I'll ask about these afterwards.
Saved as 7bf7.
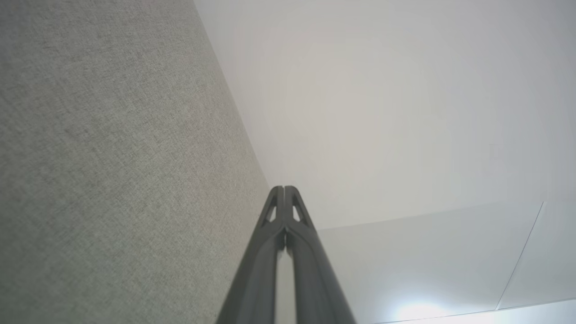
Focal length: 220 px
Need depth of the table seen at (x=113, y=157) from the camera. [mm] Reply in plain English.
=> Looking through the camera, the table seen at (x=113, y=157) is about 152 millimeters away.
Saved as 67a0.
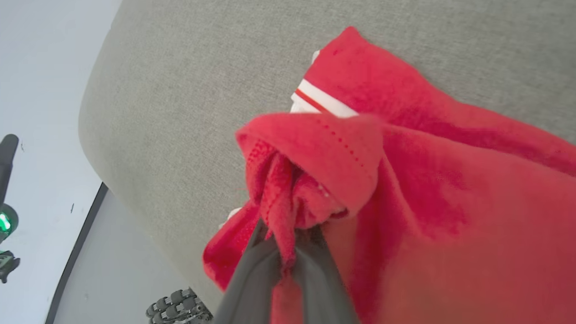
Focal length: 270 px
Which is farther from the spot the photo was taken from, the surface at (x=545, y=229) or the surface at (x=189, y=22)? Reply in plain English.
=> Comparing how far the surface at (x=545, y=229) and the surface at (x=189, y=22) are from the camera, the farther is the surface at (x=189, y=22).
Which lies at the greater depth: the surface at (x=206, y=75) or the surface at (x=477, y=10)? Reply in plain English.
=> Of the surface at (x=206, y=75) and the surface at (x=477, y=10), the more remote from the camera is the surface at (x=206, y=75).
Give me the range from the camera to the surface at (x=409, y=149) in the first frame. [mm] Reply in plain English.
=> The surface at (x=409, y=149) in the first frame appears at a camera distance of 607 millimeters.
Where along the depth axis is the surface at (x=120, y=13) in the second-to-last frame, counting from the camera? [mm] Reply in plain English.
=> The depth of the surface at (x=120, y=13) in the second-to-last frame is 182 millimeters.
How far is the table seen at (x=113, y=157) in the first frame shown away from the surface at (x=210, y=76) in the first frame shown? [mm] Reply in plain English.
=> A string stretched from the table seen at (x=113, y=157) in the first frame shown to the surface at (x=210, y=76) in the first frame shown would measure 212 millimeters.
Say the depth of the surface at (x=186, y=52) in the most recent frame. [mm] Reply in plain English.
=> From the look of it, the surface at (x=186, y=52) in the most recent frame is 291 millimeters from the camera.
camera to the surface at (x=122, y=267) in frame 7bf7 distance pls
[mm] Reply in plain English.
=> In camera coordinates, the surface at (x=122, y=267) in frame 7bf7 has a depth of 146 millimeters.
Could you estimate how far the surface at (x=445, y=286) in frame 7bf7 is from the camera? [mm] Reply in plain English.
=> The surface at (x=445, y=286) in frame 7bf7 has a depth from the camera of 899 millimeters.
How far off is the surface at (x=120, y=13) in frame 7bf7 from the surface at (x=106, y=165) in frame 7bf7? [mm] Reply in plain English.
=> Measured in 3D, the distance from the surface at (x=106, y=165) in frame 7bf7 to the surface at (x=120, y=13) in frame 7bf7 is 134 millimeters.
